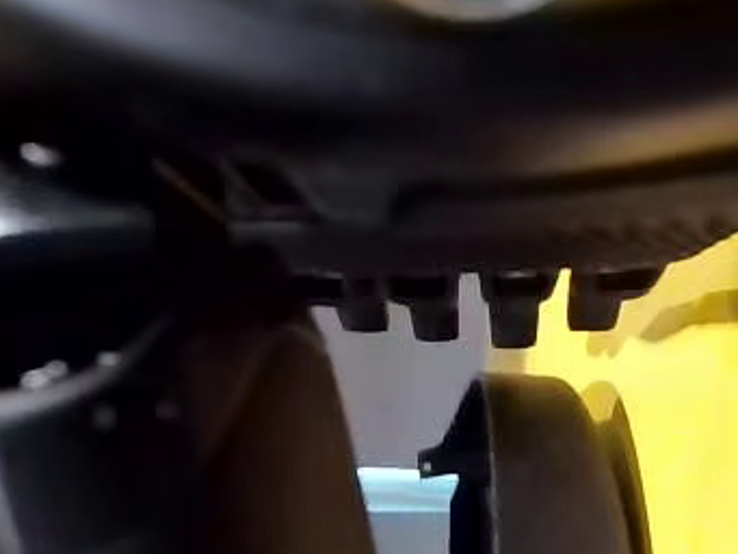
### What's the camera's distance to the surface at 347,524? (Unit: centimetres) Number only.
6.9

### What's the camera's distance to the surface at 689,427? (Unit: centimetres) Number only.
12.2

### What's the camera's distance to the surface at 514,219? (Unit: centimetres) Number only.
6.5

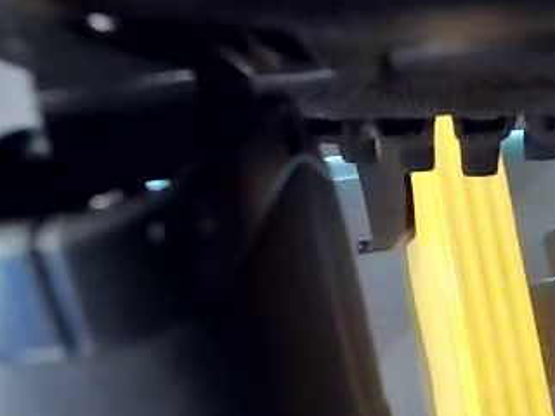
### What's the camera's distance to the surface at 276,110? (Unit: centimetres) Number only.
6.5

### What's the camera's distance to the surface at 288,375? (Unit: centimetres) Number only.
6.0

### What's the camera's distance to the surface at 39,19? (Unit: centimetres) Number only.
6.9

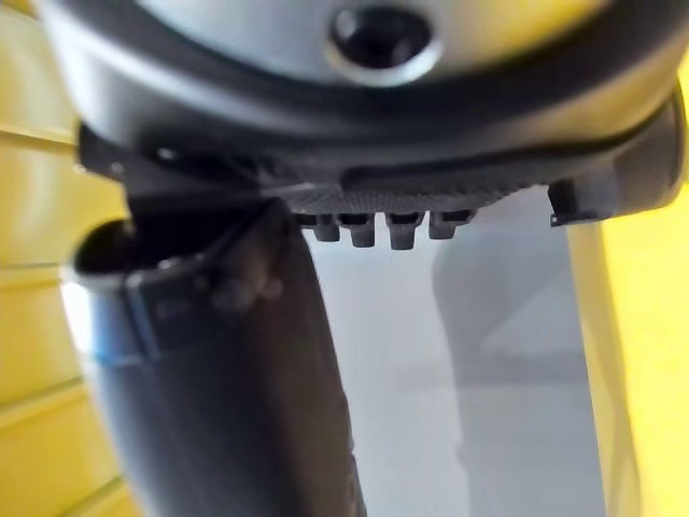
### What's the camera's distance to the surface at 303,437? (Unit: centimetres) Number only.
6.2

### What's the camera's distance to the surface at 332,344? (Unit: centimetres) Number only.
7.4

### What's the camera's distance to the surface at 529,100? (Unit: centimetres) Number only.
4.2

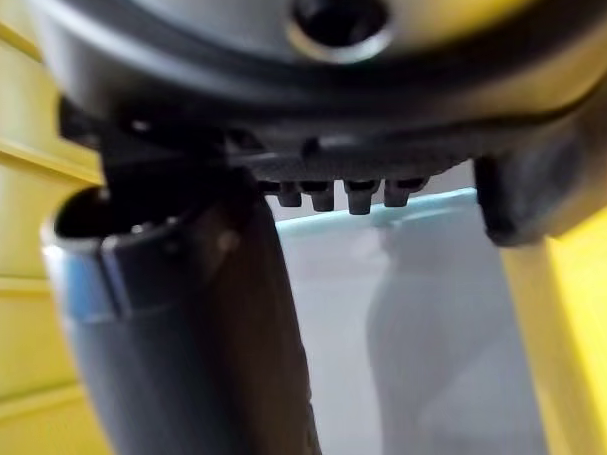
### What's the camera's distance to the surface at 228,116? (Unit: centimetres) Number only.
5.4

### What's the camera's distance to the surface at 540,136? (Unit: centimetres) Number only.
6.2

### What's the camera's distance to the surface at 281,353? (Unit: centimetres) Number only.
7.6

